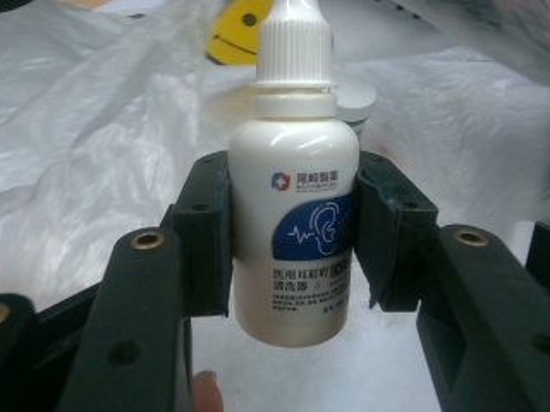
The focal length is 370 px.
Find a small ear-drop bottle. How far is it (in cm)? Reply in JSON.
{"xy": [296, 201], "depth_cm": 9.4}
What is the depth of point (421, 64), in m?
0.378
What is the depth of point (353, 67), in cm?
37.5
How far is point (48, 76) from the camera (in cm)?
29.3
